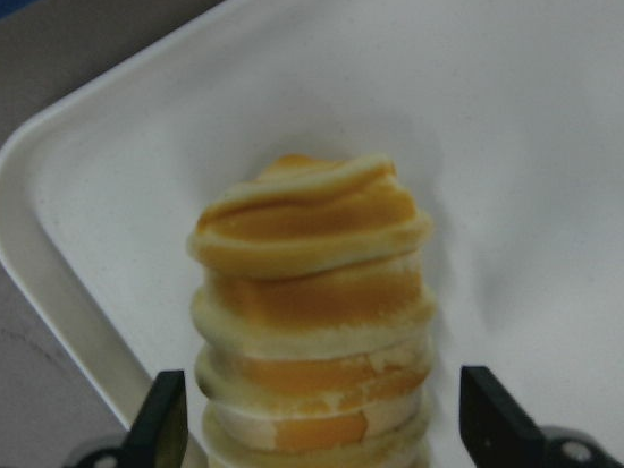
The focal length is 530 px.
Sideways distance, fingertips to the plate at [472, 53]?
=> right 43 millimeters
